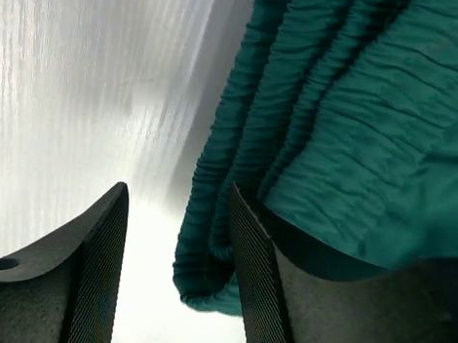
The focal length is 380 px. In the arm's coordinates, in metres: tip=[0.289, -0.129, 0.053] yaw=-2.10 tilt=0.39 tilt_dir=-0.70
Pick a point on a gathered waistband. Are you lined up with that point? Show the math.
Gathered waistband: pixel (330, 79)
Spot straight below the gripper: (169, 144)
Error right in the image ~ 0.063 m
Error up in the image ~ 0.040 m
Image right, in the arm's axes = (cos(yaw), sin(yaw)) = (cos(-2.10), sin(-2.10)) = (-0.505, -0.863)
Image up, in the arm's axes = (-sin(yaw), cos(yaw)) = (0.863, -0.505)
Move = error right * image right + error up * image up = 0.063 * (-0.505, -0.863) + 0.040 * (0.863, -0.505) = (0.003, -0.075) m
New position = tip + move = (0.289, -0.129) + (0.003, -0.075) = (0.292, -0.204) m
Length of the move = sqrt(0.003**2 + (-0.075)**2) = 0.075 m
Lined up (within 0.02 m)? 0.075 >= 0.02, so no
